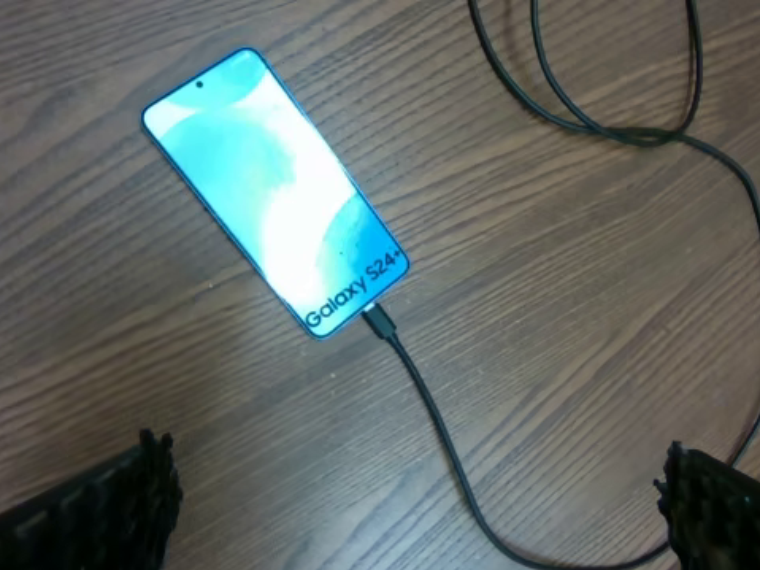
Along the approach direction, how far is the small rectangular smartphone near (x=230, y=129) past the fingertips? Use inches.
8.6 inches
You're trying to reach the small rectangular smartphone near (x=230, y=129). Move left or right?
Left
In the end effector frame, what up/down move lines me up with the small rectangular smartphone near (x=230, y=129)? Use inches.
Up by 1.0 inches
